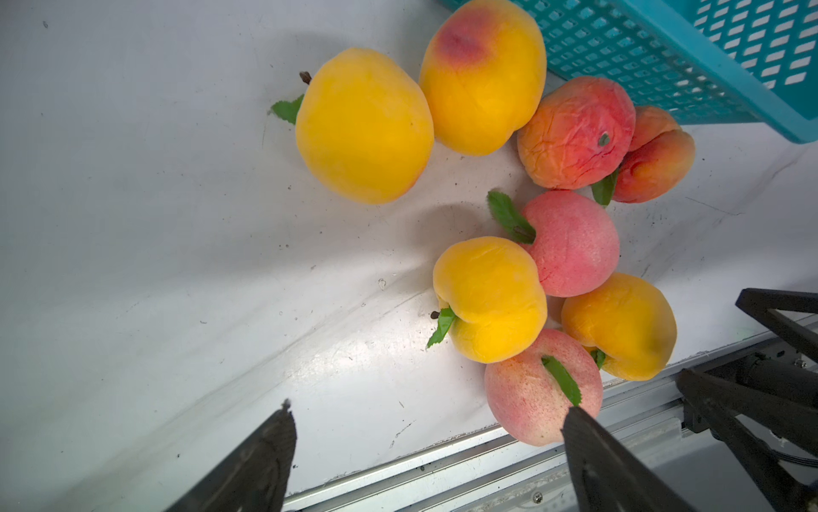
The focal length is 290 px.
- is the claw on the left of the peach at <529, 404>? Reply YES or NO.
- YES.
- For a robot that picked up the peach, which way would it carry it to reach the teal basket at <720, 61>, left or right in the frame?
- Right.
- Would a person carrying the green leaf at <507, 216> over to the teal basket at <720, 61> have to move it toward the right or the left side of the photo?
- Right.
